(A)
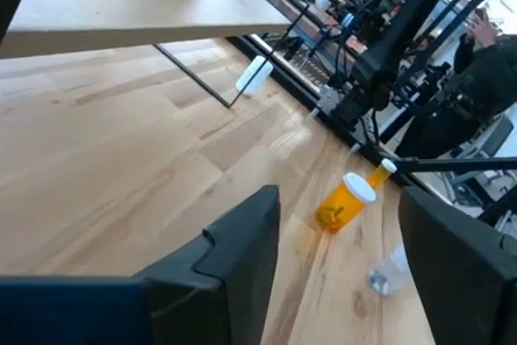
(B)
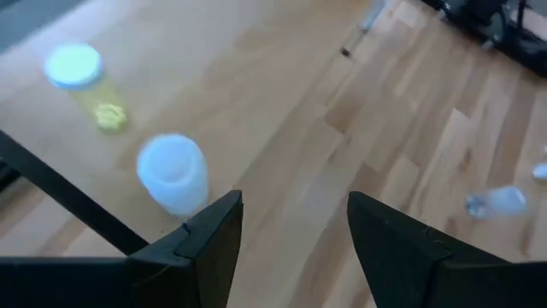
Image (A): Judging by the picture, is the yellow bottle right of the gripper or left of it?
right

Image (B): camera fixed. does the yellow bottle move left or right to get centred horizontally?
right

